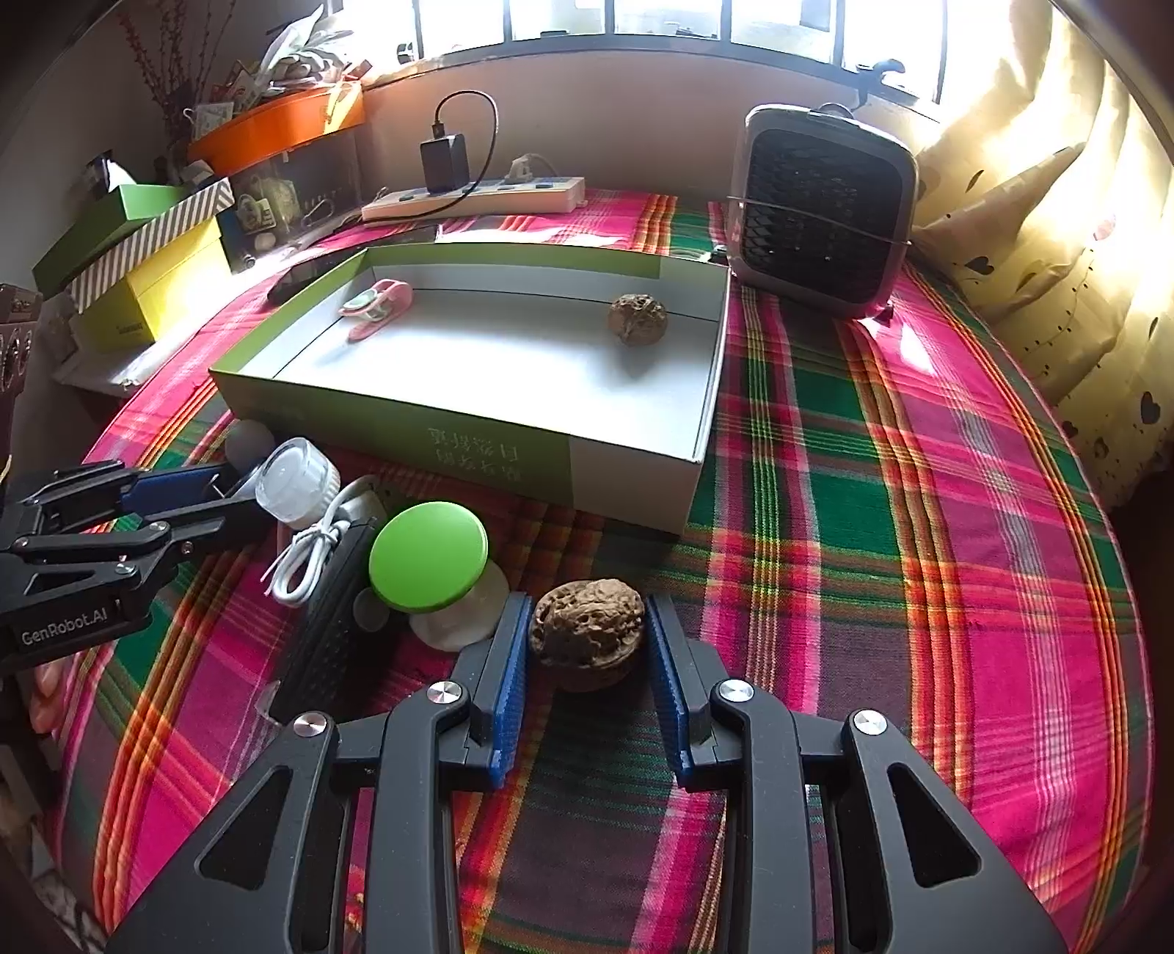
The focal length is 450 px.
**Question:** If the plaid cloth at column 899, row 541 were shoved to the left across the picture, would it head toward the middle or the edge?
**Answer:** the middle

**Question:** Moving the center of a region of interest from the walnut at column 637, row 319 over to the pink clip, is the horizontal move to the right or left?
**Answer:** left

**Question:** If the picture were rotated 270 degrees clockwise, would the pink clip appear below or above the walnut?
**Answer:** below

**Question:** Swinging the camera left or right: which one points it more at the plaid cloth at column 899, row 541?
**Answer:** right

